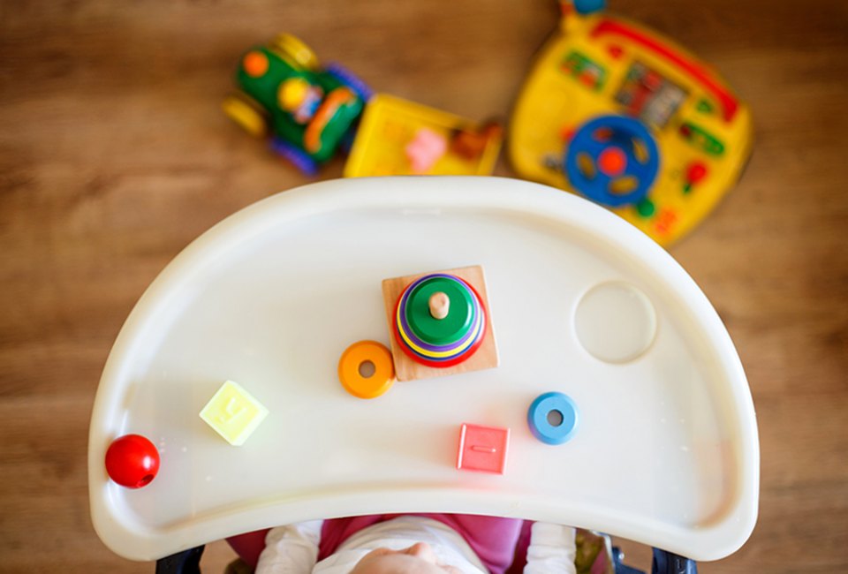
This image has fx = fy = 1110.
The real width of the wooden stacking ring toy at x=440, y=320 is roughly 7.4 centimetres.
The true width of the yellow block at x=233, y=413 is 4.1 centimetres.
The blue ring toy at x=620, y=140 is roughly 10.5 centimetres across.
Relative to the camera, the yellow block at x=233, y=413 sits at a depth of 89.0 centimetres.
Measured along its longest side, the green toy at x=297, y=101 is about 15.1 centimetres.
